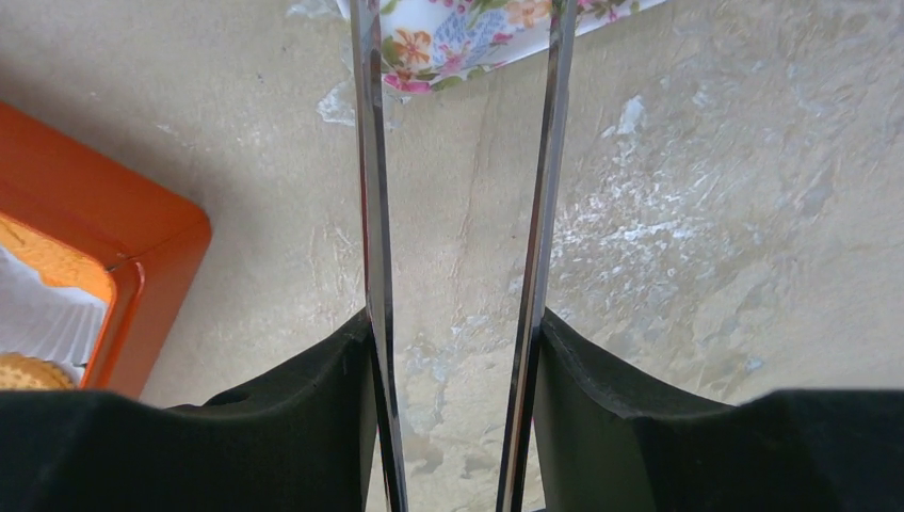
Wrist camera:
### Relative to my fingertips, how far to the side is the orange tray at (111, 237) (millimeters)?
116 mm to the left.

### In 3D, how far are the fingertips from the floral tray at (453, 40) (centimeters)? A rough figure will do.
Roughly 10 cm.

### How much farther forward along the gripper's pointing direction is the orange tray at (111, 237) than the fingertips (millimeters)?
About 21 mm along the axis.

